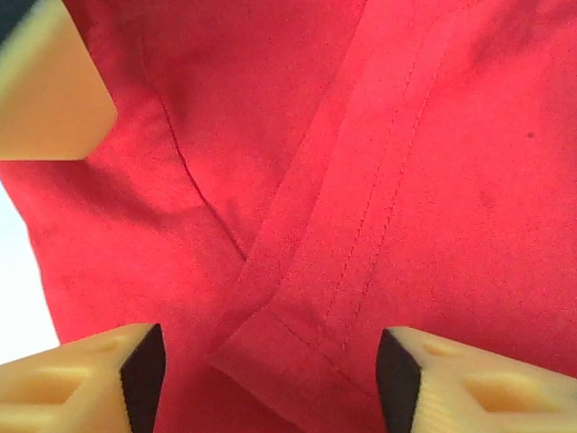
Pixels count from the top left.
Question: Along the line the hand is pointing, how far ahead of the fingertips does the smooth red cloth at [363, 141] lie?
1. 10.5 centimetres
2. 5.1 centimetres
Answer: 2.

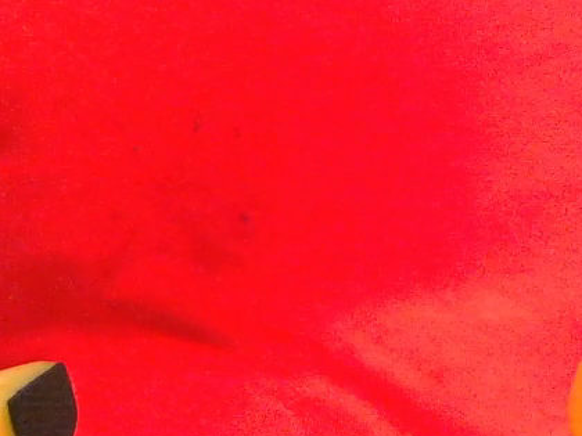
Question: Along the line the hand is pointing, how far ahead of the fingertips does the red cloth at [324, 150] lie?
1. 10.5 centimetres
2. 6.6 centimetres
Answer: 2.

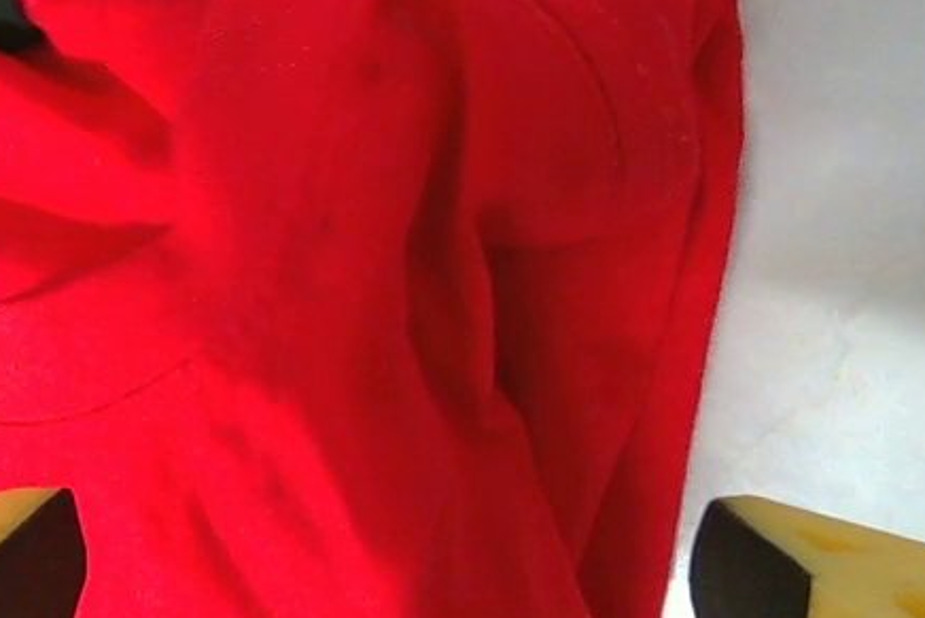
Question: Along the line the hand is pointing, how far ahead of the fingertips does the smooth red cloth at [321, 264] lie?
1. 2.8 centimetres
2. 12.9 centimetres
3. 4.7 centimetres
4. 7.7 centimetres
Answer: 1.

